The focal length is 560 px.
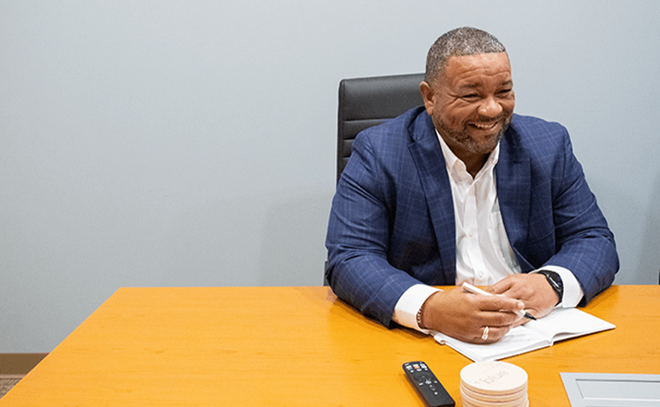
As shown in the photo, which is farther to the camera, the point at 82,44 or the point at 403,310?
the point at 82,44

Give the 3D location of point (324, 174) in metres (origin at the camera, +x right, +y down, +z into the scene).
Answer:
(-0.02, -0.12, 2.33)

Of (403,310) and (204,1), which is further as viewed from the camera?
(204,1)

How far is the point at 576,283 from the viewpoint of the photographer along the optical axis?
3.99 ft

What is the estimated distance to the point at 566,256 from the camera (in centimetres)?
133

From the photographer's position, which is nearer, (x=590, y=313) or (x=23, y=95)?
(x=590, y=313)

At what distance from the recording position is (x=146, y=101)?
2299 mm

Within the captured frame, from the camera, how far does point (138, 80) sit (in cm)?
229

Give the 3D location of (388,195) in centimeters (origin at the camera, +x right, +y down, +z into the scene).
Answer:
(15, -2, 145)

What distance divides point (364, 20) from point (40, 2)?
130cm

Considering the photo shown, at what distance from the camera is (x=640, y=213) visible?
89.9 inches

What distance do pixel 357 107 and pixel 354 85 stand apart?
0.24 feet

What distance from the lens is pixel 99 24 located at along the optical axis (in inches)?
88.8

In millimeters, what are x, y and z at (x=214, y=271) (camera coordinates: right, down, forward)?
(-501, 294, 2449)

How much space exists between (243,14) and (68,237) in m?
1.21

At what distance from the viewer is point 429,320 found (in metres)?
1.08

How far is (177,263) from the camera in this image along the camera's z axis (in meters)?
2.44

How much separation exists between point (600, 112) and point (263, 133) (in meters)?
1.34

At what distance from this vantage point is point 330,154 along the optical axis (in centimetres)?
232

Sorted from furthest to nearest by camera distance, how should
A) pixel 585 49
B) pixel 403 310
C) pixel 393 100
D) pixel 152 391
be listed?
pixel 585 49 > pixel 393 100 > pixel 403 310 > pixel 152 391

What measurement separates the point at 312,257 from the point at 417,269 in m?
0.98

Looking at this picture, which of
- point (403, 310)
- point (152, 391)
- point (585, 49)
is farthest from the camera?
point (585, 49)

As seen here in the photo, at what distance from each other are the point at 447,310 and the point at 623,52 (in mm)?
1624
